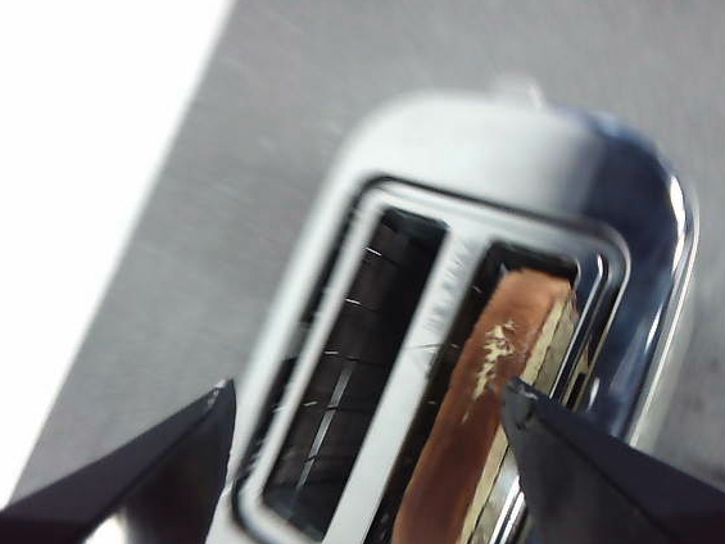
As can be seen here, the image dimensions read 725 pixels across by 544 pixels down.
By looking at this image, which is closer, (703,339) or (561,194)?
(561,194)

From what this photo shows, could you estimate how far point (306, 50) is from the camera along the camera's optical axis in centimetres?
55.6

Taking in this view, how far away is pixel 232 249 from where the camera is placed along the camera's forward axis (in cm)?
54.0

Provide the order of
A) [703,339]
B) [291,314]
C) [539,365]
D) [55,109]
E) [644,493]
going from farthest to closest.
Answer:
1. [55,109]
2. [703,339]
3. [291,314]
4. [539,365]
5. [644,493]

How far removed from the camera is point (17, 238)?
1.709ft

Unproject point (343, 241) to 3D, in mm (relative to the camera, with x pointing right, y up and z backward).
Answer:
(-9, 14, -269)

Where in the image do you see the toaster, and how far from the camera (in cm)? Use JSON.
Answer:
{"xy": [490, 141], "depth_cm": 24.2}

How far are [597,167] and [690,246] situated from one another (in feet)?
0.14

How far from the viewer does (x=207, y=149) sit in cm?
58.7

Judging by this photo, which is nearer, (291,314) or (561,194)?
(561,194)

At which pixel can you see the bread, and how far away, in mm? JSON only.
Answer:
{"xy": [484, 411], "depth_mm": 168}

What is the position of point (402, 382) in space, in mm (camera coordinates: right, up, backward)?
(16, -45, -237)

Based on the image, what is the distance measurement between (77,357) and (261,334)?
0.24 meters

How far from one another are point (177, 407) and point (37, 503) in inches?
18.62

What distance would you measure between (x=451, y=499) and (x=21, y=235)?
0.49m

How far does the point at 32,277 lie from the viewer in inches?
21.38

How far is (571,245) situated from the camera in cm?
21.6

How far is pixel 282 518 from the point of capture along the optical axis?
24.7 cm

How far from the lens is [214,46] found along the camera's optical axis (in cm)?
61.9
